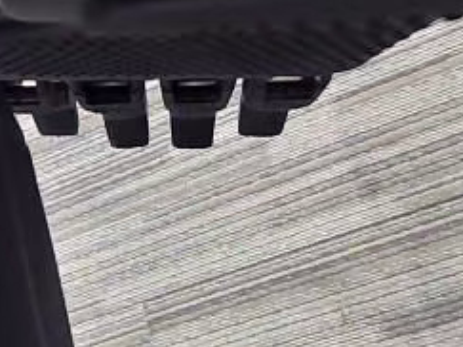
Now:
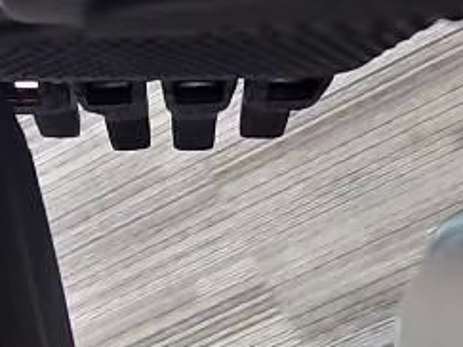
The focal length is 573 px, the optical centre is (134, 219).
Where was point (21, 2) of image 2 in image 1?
on the gripper
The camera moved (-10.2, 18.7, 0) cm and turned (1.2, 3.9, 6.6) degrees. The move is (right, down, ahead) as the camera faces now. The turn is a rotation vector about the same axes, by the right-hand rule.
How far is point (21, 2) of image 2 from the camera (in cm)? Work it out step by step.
In image 1: it moves with the camera, so can't triangulate
Estimated depth ≈ 5.4 cm
